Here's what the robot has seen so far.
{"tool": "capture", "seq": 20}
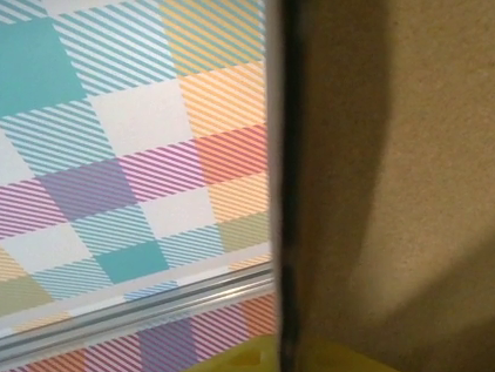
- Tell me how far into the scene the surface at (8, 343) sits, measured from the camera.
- 75.5 centimetres
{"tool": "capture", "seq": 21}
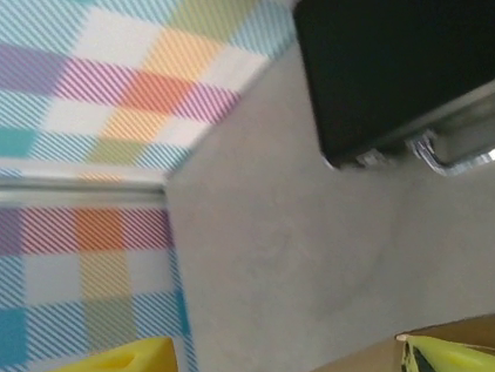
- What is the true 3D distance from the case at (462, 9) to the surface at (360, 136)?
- 13.8 centimetres
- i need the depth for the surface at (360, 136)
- 43.1 centimetres
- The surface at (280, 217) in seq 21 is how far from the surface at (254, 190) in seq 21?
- 7.5 centimetres
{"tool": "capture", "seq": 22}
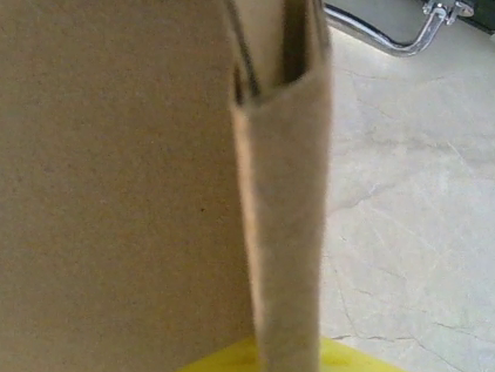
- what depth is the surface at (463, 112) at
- 28.5 centimetres
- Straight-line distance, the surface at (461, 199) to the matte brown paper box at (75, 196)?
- 25.2 centimetres
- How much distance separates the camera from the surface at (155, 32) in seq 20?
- 41.8 centimetres
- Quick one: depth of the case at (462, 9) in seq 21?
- 34.9 centimetres
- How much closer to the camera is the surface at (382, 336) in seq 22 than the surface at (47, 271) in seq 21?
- 52.5 centimetres
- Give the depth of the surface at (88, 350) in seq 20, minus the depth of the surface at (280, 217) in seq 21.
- 13.2 centimetres
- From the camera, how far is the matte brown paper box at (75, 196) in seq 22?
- 9.7 centimetres
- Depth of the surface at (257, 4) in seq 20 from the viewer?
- 41.7 centimetres
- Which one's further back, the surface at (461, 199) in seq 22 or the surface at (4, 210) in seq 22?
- the surface at (461, 199) in seq 22
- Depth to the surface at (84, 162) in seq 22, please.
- 9.3 centimetres
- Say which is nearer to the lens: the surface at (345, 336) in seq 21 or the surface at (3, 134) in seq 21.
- the surface at (345, 336) in seq 21
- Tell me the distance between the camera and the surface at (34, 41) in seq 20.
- 40.0 centimetres
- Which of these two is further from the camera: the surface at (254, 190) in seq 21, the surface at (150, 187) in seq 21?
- the surface at (150, 187) in seq 21
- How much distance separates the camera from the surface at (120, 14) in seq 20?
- 39.8 centimetres
